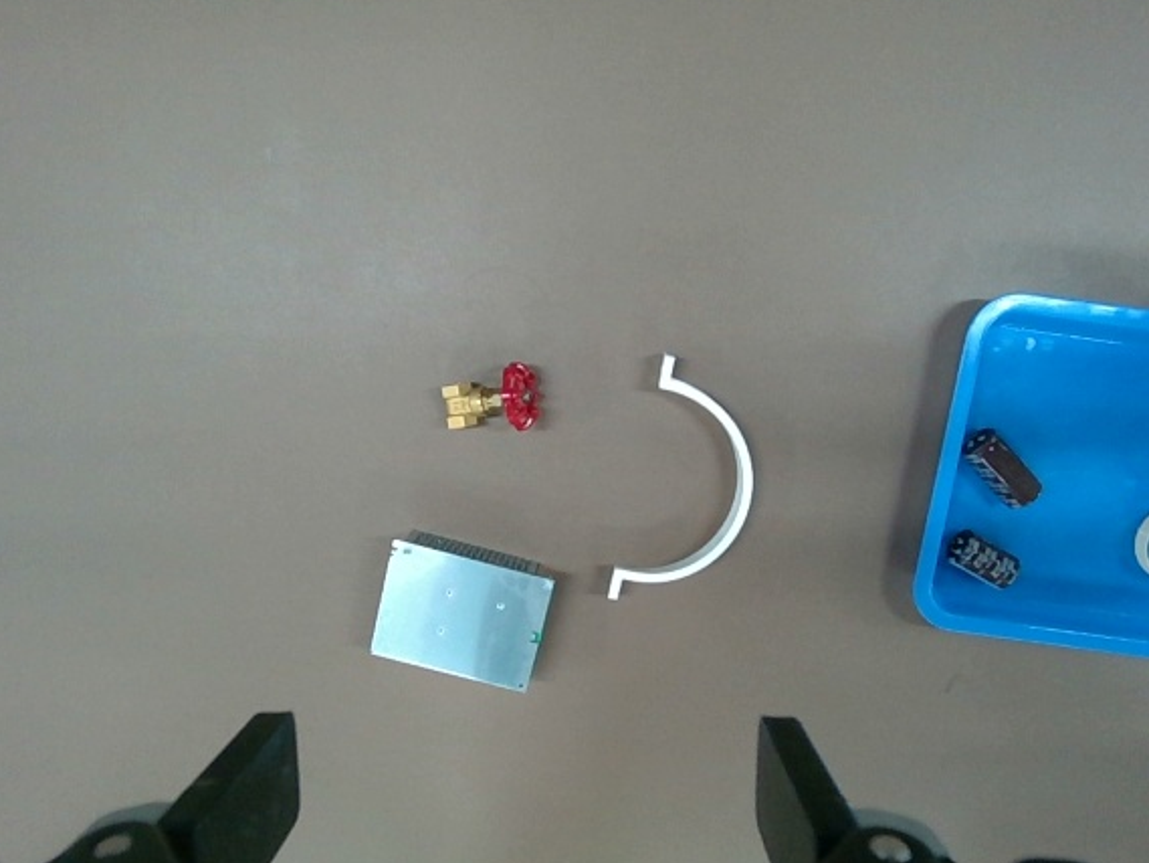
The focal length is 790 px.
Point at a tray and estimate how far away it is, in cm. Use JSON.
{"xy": [1087, 385], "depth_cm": 60.8}
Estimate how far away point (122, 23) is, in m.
0.59
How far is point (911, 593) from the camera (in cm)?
64.2
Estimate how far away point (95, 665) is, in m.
0.68
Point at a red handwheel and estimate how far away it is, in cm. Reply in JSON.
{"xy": [521, 395], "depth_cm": 58.5}
